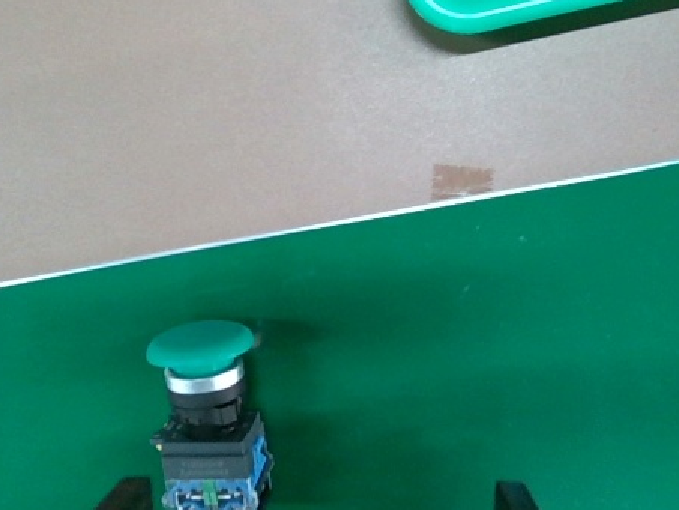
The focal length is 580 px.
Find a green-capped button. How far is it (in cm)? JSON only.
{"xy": [202, 349], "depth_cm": 21.5}
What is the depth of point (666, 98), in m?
0.28
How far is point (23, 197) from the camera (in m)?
0.30
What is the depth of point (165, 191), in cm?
29.5
